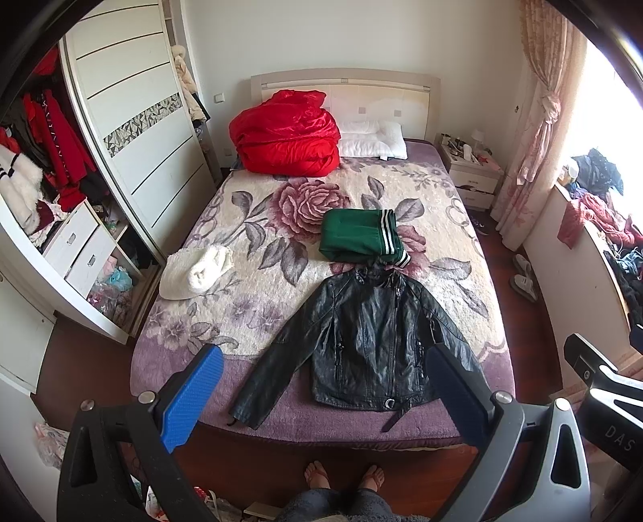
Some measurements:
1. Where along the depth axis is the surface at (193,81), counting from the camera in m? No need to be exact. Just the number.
1.52
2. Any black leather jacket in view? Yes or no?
yes
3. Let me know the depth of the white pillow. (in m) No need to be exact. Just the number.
1.76
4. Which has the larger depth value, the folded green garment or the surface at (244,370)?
folded green garment
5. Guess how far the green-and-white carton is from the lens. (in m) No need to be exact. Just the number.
can't see any green-and-white carton
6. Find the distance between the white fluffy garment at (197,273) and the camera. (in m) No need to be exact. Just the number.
0.98
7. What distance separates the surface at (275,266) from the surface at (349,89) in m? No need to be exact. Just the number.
1.68
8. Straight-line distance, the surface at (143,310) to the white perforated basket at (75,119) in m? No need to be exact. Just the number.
white perforated basket not visible
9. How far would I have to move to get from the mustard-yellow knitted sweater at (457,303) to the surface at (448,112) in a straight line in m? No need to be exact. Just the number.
not found
